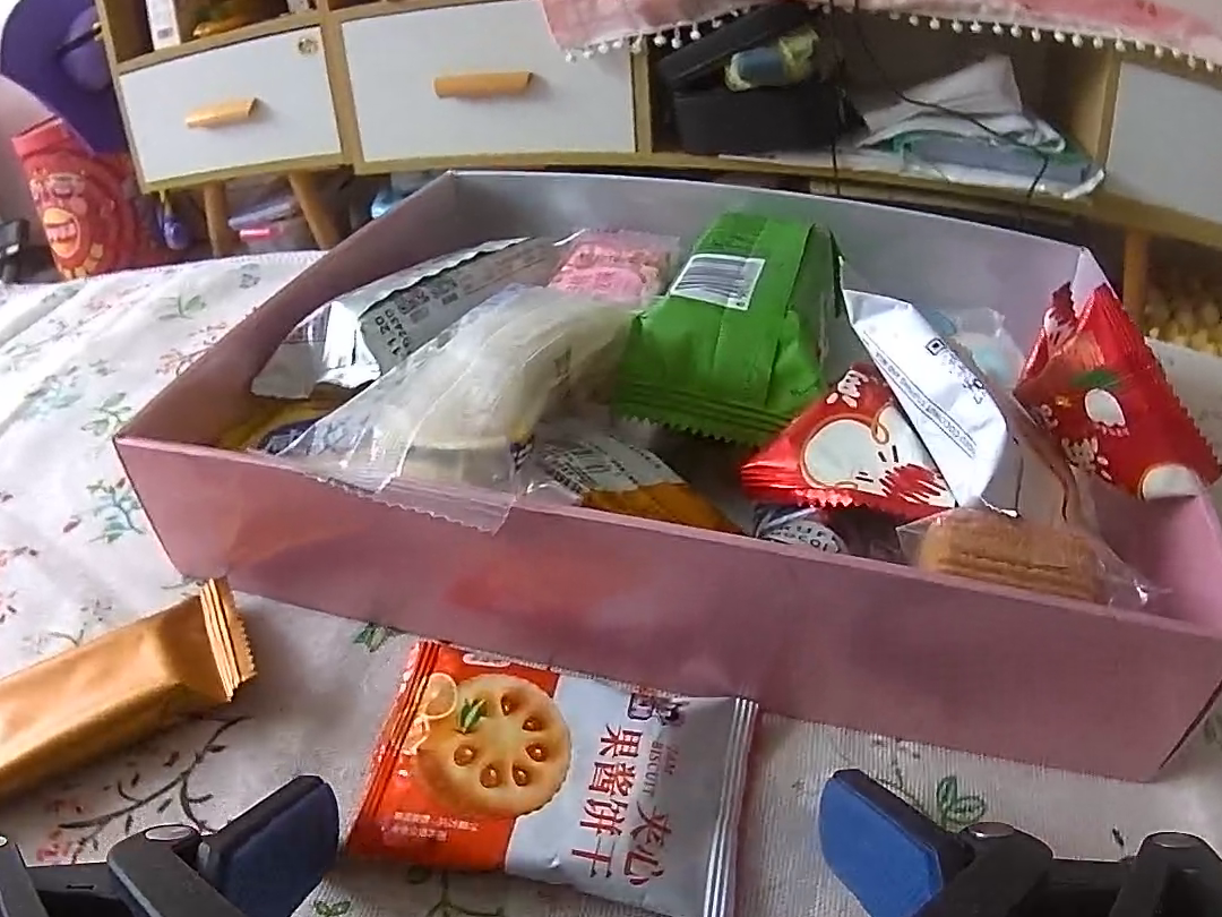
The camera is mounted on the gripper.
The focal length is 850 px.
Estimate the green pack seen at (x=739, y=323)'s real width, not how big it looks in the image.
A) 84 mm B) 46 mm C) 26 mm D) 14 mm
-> B) 46 mm
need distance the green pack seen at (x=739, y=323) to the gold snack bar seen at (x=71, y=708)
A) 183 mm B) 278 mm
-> A) 183 mm
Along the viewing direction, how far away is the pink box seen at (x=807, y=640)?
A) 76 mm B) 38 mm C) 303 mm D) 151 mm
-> D) 151 mm
